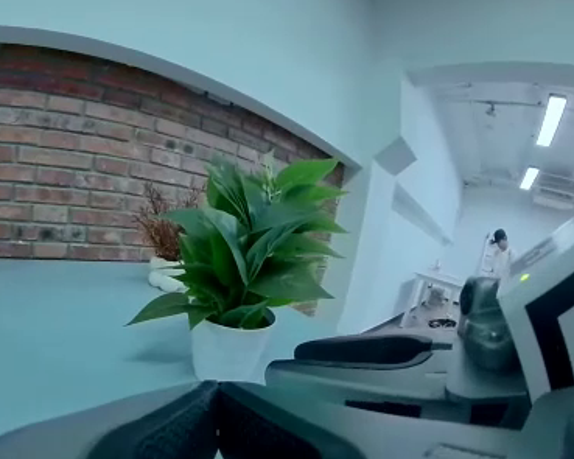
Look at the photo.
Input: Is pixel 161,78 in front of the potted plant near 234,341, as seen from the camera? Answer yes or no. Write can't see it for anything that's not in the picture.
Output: No.
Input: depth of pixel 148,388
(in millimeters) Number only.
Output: 185
